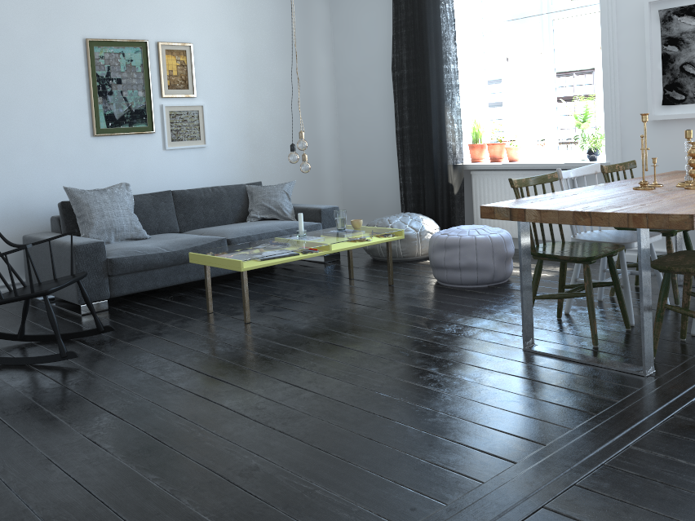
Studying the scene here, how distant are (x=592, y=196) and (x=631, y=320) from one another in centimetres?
73

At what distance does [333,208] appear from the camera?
20.6 feet

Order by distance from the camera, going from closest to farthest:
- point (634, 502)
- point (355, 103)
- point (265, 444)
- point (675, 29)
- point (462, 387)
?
point (634, 502)
point (265, 444)
point (462, 387)
point (675, 29)
point (355, 103)

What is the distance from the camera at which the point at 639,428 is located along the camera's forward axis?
2630 mm

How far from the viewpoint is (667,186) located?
3954 millimetres

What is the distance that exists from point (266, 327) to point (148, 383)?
990 millimetres

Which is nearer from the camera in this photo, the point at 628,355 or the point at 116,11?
the point at 628,355

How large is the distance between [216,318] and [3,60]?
2760 millimetres

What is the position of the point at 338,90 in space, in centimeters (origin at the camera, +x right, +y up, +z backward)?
(-9, 184, -764)

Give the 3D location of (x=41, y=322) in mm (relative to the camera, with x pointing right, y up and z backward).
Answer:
(-1997, -398, -4758)

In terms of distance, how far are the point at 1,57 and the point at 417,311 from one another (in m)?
3.73

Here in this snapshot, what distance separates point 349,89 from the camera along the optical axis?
751 cm

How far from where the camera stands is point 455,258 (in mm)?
4980

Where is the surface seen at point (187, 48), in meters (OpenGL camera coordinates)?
(-1.47, 1.94, -6.42)

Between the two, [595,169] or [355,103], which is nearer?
[595,169]

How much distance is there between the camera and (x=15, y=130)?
5.52 meters

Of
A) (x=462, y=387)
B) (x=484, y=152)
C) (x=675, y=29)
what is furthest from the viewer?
(x=484, y=152)

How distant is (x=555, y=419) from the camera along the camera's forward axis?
9.03 feet

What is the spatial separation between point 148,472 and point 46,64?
4.21 metres

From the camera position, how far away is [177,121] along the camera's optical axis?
6.44m

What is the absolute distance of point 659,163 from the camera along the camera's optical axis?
17.2 ft

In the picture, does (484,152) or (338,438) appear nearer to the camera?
(338,438)

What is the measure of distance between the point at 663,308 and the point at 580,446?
3.58ft
